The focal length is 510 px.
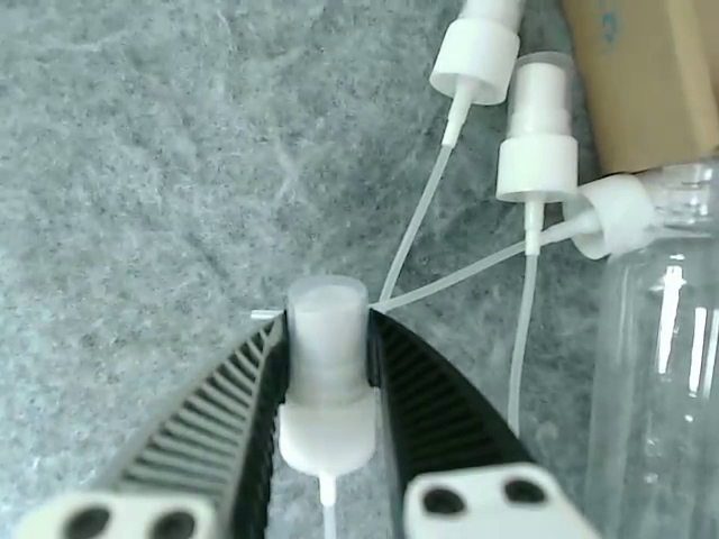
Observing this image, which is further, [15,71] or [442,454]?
[15,71]

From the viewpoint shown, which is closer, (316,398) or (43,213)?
(316,398)

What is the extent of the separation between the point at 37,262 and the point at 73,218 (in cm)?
1.9

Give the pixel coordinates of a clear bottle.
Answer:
(662, 338)

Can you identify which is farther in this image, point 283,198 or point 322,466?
point 283,198

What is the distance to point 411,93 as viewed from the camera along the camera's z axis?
16.3 centimetres

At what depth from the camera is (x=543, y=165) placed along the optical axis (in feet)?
0.47

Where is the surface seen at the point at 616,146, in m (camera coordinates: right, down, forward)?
(0.074, -0.036, 0.146)

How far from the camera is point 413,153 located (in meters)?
0.16

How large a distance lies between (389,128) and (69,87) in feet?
0.34

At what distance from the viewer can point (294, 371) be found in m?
0.12

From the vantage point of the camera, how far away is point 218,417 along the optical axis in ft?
0.30

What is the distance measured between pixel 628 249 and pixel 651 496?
8.9 centimetres

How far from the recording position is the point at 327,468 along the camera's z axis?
127mm

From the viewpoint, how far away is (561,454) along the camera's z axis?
0.563 ft

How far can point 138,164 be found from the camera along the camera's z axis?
0.17m

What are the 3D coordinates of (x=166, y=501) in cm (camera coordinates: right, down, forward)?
(-2.8, 3.3, 7.3)

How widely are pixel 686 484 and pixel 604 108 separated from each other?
0.13 meters
